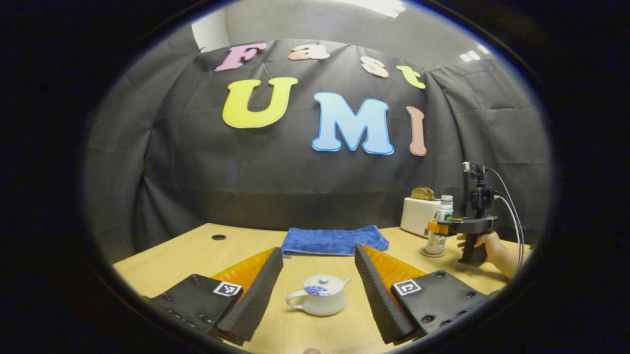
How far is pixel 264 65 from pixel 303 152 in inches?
25.49

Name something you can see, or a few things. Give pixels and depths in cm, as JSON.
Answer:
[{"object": "small white teapot", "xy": [319, 295], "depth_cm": 17.2}, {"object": "wooden table", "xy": [197, 250], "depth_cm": 34.5}, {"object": "coaster", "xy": [426, 254], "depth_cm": 35.1}, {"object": "bottle", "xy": [446, 211], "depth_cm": 32.9}, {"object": "folded blue towel", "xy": [331, 239], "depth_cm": 49.4}]

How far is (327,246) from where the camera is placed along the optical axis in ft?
1.455

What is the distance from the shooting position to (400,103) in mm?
674

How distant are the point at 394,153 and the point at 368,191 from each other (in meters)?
0.247

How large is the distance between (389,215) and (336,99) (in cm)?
67.2

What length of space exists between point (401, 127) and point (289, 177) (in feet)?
2.027

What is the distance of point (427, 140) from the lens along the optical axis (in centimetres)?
69.6

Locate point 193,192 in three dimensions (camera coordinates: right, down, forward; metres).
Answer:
(-0.605, 0.067, 0.597)

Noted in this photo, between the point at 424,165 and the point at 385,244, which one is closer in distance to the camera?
the point at 385,244

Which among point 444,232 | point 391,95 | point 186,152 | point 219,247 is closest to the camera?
point 444,232

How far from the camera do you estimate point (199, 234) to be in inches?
18.80

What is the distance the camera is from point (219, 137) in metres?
0.598

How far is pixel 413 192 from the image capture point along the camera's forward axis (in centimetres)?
61.1

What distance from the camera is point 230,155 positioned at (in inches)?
23.93

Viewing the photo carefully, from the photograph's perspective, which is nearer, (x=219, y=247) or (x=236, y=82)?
(x=219, y=247)

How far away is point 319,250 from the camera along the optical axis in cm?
43.1

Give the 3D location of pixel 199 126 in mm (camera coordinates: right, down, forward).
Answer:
(-585, -309, 583)
